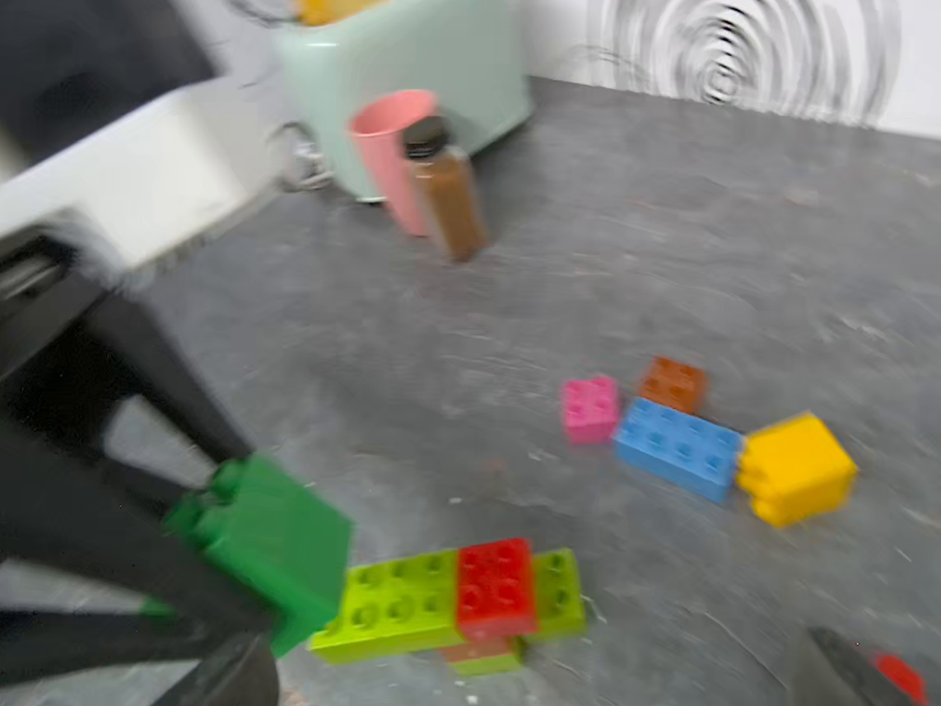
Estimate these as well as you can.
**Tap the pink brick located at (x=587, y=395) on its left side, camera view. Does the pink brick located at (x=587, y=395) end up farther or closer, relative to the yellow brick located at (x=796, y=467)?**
Closer.

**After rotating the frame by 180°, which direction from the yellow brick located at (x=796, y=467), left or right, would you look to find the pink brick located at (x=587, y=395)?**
Right.

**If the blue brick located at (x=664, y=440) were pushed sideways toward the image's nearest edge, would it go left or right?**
Right.

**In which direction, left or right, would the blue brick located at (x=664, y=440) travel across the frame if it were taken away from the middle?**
Right.

